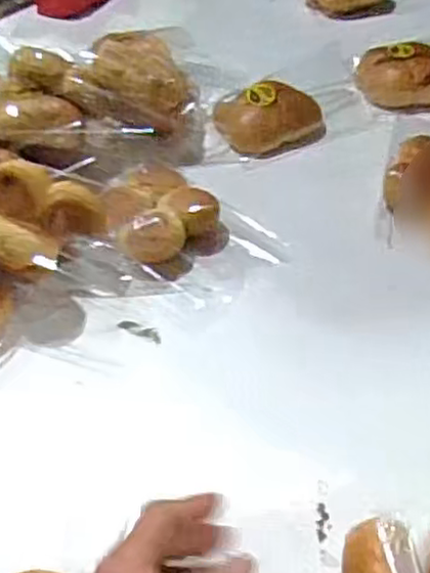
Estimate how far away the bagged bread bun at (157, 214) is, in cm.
71.5
